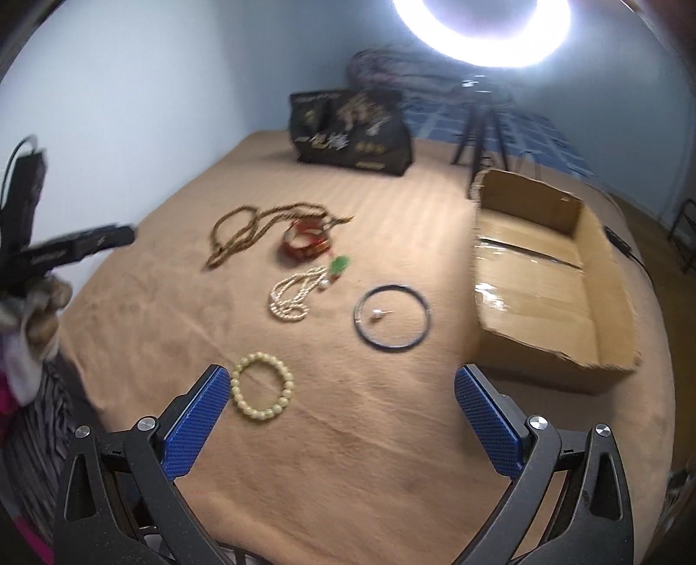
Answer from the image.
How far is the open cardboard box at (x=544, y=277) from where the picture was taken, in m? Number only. 0.238
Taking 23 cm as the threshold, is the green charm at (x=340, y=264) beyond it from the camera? Yes.
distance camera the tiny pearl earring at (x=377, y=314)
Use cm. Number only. 24.0
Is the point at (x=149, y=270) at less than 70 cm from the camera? Yes.
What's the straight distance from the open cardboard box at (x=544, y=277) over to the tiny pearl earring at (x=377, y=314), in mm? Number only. 200
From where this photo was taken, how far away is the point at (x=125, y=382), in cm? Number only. 21.9
